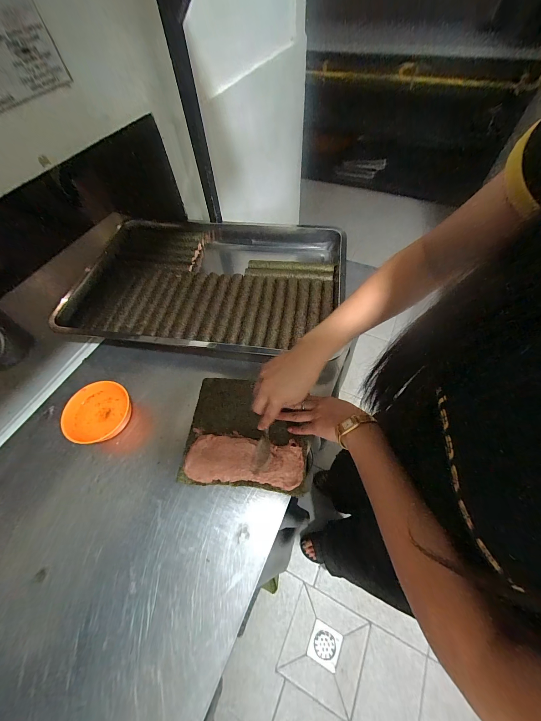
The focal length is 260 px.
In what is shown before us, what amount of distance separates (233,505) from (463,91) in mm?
2474

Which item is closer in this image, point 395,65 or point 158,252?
point 158,252

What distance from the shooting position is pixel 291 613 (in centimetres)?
92.6

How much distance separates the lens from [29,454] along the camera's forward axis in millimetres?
446

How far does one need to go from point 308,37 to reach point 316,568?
1.82 meters

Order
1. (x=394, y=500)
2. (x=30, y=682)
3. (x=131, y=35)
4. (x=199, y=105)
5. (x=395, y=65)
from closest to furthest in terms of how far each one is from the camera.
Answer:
(x=394, y=500) → (x=30, y=682) → (x=131, y=35) → (x=199, y=105) → (x=395, y=65)

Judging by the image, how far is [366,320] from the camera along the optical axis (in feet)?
1.16

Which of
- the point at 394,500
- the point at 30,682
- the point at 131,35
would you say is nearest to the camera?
the point at 394,500

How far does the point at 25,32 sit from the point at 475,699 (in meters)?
0.82

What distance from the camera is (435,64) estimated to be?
5.101ft

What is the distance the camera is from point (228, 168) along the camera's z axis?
1.09 metres

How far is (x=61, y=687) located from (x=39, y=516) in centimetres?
19.7

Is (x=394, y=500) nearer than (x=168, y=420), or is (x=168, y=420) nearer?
(x=394, y=500)

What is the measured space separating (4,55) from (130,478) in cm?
59.7

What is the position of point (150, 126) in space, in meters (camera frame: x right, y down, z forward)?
(-0.246, -0.481, 0.543)

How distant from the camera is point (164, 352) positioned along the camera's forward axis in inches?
21.48

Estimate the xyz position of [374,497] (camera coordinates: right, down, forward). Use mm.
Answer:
(111, 147, 283)

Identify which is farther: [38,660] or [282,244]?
[282,244]

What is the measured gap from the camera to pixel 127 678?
304mm

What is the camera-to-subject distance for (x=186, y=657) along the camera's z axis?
0.31 m

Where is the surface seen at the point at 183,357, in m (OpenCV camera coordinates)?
(-0.177, -0.005, 0.535)

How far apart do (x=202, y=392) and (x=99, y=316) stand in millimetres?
294

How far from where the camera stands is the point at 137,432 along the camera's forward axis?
45.9cm
